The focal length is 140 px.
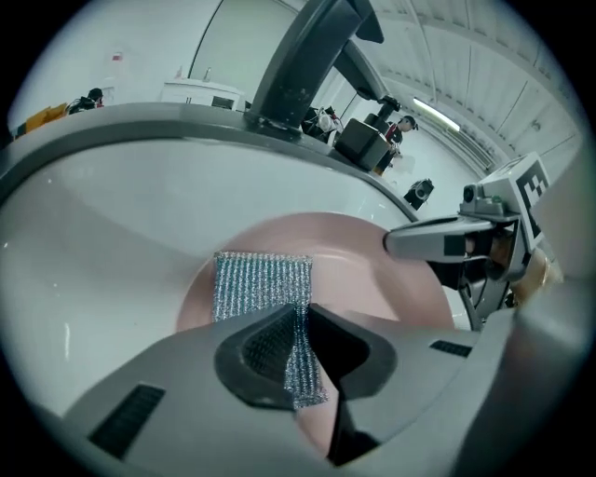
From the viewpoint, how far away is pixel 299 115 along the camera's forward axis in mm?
113

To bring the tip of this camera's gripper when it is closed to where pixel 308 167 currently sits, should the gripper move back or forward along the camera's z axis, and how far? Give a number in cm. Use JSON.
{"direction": "forward", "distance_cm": 2.6}

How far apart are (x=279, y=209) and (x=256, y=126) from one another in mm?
80

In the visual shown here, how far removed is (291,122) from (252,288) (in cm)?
16.2

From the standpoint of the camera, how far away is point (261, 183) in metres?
0.12

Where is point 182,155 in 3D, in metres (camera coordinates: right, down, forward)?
(-0.073, -0.052, 0.065)

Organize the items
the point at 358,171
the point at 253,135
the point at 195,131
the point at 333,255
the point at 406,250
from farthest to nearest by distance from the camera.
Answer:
1. the point at 358,171
2. the point at 333,255
3. the point at 406,250
4. the point at 253,135
5. the point at 195,131

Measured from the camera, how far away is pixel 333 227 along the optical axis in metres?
0.14

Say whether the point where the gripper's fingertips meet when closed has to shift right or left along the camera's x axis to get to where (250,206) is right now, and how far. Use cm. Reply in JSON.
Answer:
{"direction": "left", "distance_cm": 5.2}

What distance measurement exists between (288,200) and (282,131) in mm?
68

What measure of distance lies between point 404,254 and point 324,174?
12.1 centimetres

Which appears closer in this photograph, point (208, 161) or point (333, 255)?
point (208, 161)

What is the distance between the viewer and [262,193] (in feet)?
0.40

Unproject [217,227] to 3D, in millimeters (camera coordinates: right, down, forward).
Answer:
(-70, -9, 111)

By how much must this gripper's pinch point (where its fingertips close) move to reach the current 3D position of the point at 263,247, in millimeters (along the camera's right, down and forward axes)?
(-44, -44, 28)

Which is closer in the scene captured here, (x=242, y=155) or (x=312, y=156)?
(x=242, y=155)

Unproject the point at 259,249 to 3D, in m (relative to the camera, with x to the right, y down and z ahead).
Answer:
(-0.039, 0.011, 0.136)

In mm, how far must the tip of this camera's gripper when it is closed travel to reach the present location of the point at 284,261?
44

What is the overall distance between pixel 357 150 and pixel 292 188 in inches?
6.05

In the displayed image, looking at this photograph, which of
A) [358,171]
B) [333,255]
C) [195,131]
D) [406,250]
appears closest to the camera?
[195,131]

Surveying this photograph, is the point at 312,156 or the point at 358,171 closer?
the point at 312,156

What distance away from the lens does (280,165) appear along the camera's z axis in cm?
11.6

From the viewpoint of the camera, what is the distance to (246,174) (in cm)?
10.2

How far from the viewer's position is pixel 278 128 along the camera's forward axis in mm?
108

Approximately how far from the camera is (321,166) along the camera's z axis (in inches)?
5.77

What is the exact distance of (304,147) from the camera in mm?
117

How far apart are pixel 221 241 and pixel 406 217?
0.30m
